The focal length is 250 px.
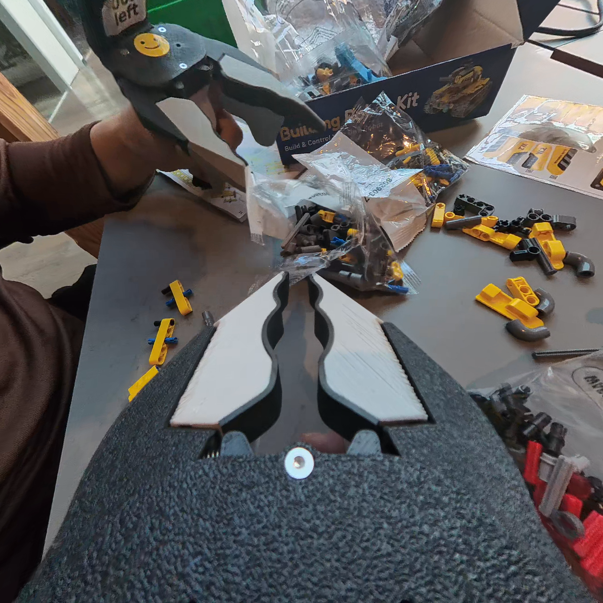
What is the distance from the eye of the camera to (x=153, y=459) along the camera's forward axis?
0.06 metres

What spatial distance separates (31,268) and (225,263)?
188.3 cm

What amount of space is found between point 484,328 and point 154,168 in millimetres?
360

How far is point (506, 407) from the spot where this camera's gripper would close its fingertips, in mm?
117

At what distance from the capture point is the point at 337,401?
0.225 ft

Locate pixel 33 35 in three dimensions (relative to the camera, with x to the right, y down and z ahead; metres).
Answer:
(-3.127, -3.094, 2.947)

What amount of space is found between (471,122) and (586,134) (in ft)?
0.32

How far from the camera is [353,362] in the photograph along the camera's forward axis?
8.0 centimetres

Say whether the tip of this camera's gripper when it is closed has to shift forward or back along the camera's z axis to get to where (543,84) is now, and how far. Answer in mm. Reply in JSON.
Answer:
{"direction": "forward", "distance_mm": 131}

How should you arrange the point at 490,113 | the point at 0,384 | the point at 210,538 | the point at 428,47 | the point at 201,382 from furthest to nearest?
the point at 428,47, the point at 490,113, the point at 0,384, the point at 201,382, the point at 210,538

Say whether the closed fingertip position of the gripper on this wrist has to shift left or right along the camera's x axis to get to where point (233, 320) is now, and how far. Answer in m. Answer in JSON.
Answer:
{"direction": "left", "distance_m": 0.026}

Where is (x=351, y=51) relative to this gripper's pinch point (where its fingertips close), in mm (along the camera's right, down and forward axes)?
(57, -272, 136)

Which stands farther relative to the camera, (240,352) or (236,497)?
(240,352)

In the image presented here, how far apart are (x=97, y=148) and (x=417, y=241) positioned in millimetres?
346

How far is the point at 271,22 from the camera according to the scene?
303 millimetres

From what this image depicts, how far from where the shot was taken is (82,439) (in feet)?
0.60

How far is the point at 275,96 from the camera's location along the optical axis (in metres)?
0.21

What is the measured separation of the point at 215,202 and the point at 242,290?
0.424 ft

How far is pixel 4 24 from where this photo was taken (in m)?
2.75

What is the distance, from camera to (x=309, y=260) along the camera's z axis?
0.605 ft

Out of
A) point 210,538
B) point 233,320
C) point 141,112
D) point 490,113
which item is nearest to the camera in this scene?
point 210,538

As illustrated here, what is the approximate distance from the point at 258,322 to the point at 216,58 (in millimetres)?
246

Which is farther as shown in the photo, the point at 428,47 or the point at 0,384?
the point at 428,47

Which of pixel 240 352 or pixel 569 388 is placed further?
pixel 569 388

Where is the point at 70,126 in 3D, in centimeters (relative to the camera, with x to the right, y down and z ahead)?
(-236.1, -178.4, 258.3)

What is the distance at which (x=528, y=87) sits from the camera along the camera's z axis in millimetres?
286

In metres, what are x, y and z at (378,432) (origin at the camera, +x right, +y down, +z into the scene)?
(0.019, 0.032, 0.062)
